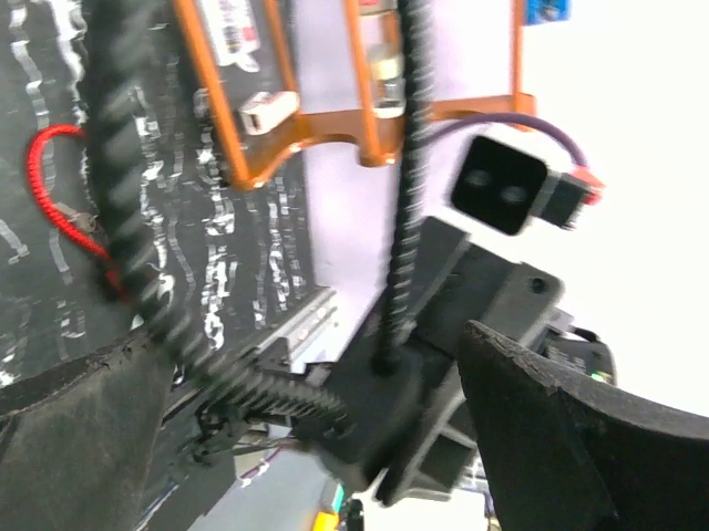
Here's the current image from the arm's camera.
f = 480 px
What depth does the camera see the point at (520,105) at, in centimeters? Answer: Roughly 46.7 cm from the viewpoint.
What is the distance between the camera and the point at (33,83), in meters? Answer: Approximately 0.294 m.
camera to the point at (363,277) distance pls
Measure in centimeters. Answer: Somewhere near 80.6 cm.
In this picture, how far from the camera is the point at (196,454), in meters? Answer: I'd estimate 0.463 m.
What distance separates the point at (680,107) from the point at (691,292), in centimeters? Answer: approx 23.7 cm
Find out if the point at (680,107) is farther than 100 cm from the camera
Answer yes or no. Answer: No
